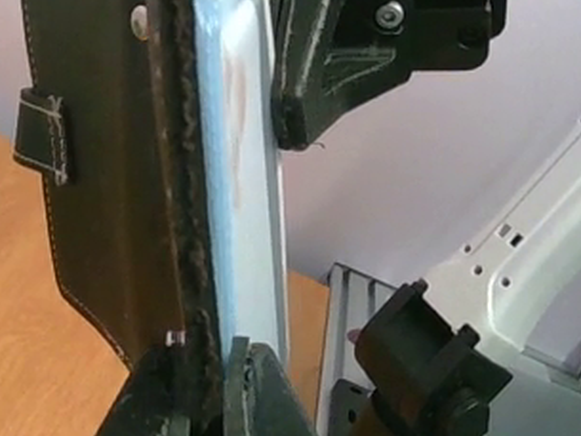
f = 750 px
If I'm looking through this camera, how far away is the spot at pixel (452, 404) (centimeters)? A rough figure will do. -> 48 centimeters
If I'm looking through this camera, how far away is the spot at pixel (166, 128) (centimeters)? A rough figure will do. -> 8 centimeters
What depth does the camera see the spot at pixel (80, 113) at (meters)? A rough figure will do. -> 0.10 meters
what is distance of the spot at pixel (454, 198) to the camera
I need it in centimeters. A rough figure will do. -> 80 centimeters
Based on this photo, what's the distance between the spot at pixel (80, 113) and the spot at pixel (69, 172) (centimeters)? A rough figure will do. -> 1 centimeter
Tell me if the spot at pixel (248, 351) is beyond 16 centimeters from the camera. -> nope
